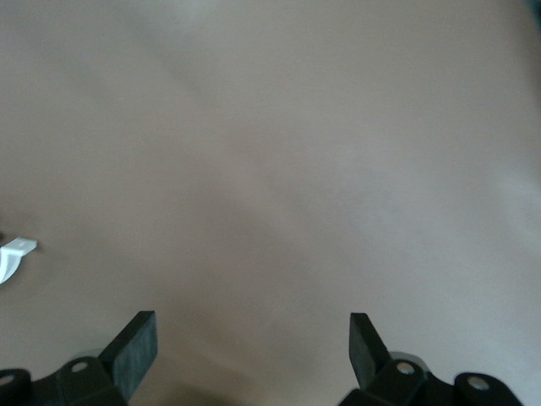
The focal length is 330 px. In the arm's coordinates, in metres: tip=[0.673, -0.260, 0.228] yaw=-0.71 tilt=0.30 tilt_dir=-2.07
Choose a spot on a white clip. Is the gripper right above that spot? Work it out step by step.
White clip: pixel (19, 247)
Going straight down, the gripper lands at: (250, 186)
Gap right in the image ≈ -0.271 m
Gap up in the image ≈ -0.060 m
Image right, in the arm's axes = (cos(yaw), sin(yaw)) = (cos(-0.71), sin(-0.71)) = (0.758, -0.652)
Image up, in the arm's axes = (-sin(yaw), cos(yaw)) = (0.652, 0.758)
Move = gap right × image right + gap up × image up = -0.271 × (0.758, -0.652) + (-0.060) × (0.652, 0.758) = (-0.245, 0.131) m
New position = tip + move = (0.673, -0.260) + (-0.245, 0.131) = (0.428, -0.129) m
Distance to move = √((-0.245)² + 0.131²) = 0.278 m
Lined up (within 0.02 m)? 0.278 ≥ 0.02, so no
